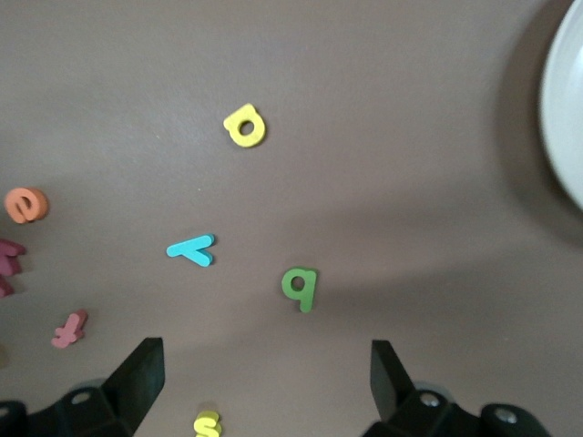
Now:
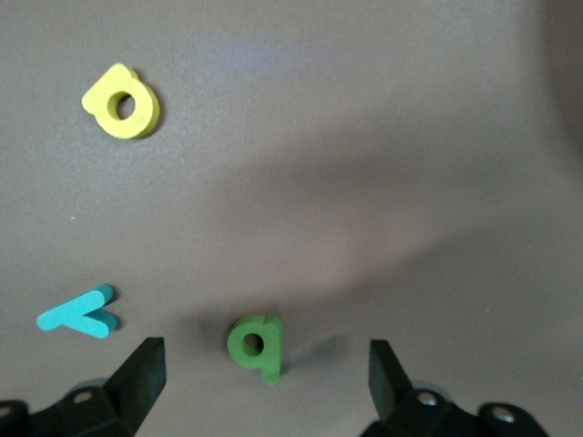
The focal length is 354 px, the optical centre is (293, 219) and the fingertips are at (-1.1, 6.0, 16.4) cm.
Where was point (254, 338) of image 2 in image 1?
[299, 279]
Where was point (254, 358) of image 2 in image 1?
[297, 292]
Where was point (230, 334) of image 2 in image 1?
[284, 275]
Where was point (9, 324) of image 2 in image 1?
[148, 250]
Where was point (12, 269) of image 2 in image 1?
[156, 215]
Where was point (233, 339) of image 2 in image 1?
[286, 278]
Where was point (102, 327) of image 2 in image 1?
[206, 259]
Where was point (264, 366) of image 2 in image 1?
[302, 299]
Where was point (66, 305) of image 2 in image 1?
[186, 242]
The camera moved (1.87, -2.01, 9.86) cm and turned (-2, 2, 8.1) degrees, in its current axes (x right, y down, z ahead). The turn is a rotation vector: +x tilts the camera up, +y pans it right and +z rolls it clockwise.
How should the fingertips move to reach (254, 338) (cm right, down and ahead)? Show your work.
In image 1: (299, 279)
Lens distortion: small
With the camera's turn undone = (299, 279) rotated by (2, -2, -8.1) degrees = (294, 266)
Shift in y = 266 - 338 = -72 px
Pixels from centre = 266 - 219 = 47 px
Depth = (focal length · move down - pixels from centre · move ahead) / shift = (354 · (-2.01) - 47 · 9.86) / (-72) = (-711.54 - 463.42) / (-72) = -1174.96 / (-72) = 16.3 cm
Right of the camera = (x - centre x) · depth / focal length = (254 - 293) · 16.3 / 354 = -1.8 cm
Down from the camera = (y - centre y) · depth / focal length = (338 - 219) · 16.3 / 354 = 5.5 cm
Offset = (right, down, depth) - fingertips = (-1.8, 5.5, 16.3) - (-1.1, 6.0, 16.4) = (-0.7, -0.5, -0.1) cm
Between the fingers? yes
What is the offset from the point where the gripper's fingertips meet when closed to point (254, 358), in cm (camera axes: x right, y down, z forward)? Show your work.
In image 1: (297, 292)
Lens distortion: small
With the camera's turn undone = (297, 292) rotated by (2, -2, -8.1) degrees = (294, 279)
Shift in y = 279 - 358 = -79 px
Pixels from centre = 279 - 219 = 60 px
Depth = (focal length · move down - pixels from centre · move ahead) / shift = (354 · (-2.01) - 60 · 9.86) / (-79) = (-711.54 - 591.6) / (-79) = -1303.14 / (-79) = 16.5 cm
Right of the camera = (x - centre x) · depth / focal length = (254 - 293) · 16.5 / 354 = -1.8 cm
Down from the camera = (y - centre y) · depth / focal length = (358 - 219) · 16.5 / 354 = 6.5 cm
Offset = (right, down, depth) - fingertips = (-1.8, 6.5, 16.5) - (-1.1, 6.0, 16.4) = (-0.7, 0.5, 0.1) cm
Between the fingers? yes
